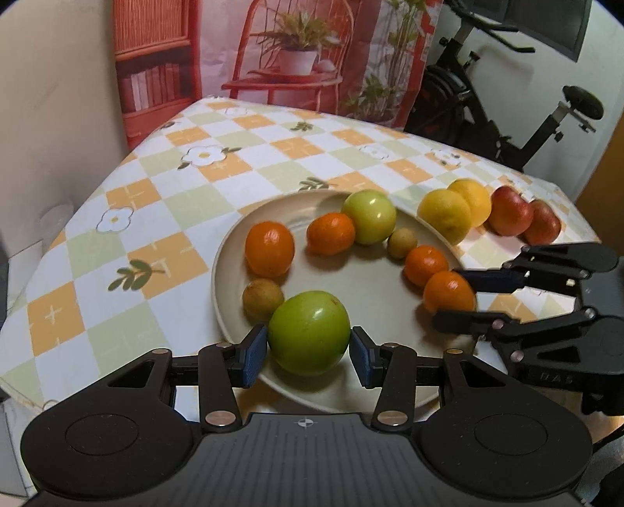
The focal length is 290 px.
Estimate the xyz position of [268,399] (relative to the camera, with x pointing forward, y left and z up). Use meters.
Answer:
(0.152, 0.021, -0.076)

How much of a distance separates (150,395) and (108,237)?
0.217 meters

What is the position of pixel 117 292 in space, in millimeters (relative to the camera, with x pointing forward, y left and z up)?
(188, 142, -21)

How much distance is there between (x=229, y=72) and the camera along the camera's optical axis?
2.108 ft

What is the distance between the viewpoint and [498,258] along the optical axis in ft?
0.917

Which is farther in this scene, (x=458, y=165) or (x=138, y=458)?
(x=458, y=165)

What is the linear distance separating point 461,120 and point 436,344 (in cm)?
134.7

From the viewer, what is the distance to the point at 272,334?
0.478 ft

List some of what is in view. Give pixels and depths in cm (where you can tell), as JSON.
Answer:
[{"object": "smooth green apple", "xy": [308, 332], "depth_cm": 13.7}, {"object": "plain cream wall", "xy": [58, 89]}, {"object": "exercise bike", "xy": [539, 138], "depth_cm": 84.0}]

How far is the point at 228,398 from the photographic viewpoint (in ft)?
0.226

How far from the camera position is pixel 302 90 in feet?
2.704

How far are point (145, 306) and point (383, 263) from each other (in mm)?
189

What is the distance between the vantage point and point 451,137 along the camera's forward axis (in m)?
1.203

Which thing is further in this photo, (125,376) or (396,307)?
(396,307)

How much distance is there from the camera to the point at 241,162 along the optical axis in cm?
32.4

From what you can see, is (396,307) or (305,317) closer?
(305,317)

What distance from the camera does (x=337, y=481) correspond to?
0.041 metres

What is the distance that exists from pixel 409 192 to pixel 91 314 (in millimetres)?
350
